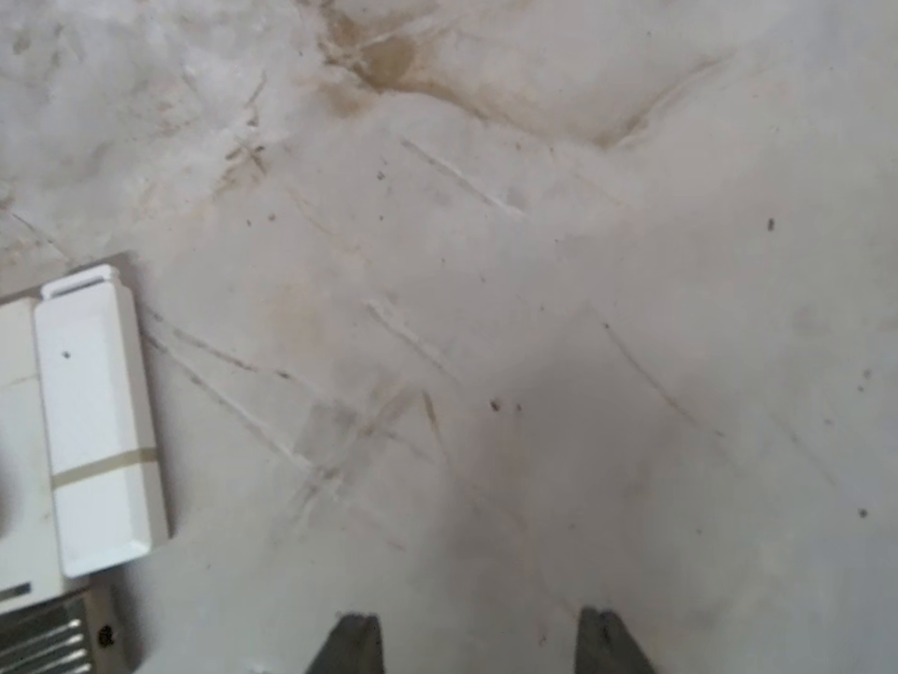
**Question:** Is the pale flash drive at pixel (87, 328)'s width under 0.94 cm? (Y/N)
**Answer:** N

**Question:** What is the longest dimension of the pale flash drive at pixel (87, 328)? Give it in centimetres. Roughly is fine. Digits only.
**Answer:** 6

